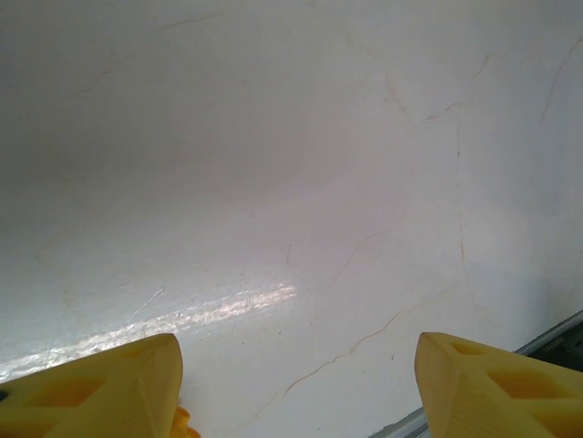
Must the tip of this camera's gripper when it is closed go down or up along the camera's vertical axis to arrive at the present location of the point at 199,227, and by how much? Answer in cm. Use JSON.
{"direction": "up", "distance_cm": 3.1}

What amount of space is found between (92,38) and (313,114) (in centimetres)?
10.4

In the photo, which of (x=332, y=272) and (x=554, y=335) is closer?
(x=332, y=272)

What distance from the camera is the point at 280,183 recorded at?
7.23 inches

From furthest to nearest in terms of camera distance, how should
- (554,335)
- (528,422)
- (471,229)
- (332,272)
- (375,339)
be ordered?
(554,335) > (471,229) > (375,339) > (332,272) > (528,422)

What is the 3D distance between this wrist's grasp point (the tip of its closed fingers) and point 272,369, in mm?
114

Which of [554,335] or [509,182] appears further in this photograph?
[554,335]

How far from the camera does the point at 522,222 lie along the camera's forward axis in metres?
0.327

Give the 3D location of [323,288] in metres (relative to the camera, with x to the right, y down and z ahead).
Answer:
(0.019, 0.041, 0.208)

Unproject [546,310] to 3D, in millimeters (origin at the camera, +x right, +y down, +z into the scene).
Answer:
(273, 99, 381)

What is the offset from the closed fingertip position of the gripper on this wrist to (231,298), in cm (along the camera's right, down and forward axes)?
(-3.1, 0.5, 8.3)

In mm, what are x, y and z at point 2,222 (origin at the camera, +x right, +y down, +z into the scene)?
(-102, 1, 125)

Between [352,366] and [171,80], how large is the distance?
0.640 ft

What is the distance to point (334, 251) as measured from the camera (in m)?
0.209

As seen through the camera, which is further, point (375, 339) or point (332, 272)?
point (375, 339)

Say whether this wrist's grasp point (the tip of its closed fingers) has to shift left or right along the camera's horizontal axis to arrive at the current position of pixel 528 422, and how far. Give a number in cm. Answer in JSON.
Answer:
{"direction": "right", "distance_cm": 3.5}

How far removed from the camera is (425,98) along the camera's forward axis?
0.235 m

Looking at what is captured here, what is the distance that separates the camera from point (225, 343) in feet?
0.585

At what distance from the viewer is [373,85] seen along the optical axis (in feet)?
0.686

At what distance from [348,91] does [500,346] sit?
28.8cm

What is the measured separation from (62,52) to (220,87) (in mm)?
61

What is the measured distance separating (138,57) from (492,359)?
15.4cm

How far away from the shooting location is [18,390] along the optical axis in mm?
65

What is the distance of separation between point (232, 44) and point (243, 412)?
0.184 meters

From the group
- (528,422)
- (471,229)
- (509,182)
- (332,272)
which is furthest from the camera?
(509,182)

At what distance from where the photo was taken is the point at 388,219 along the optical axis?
23.0cm

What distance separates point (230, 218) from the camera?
17.2cm
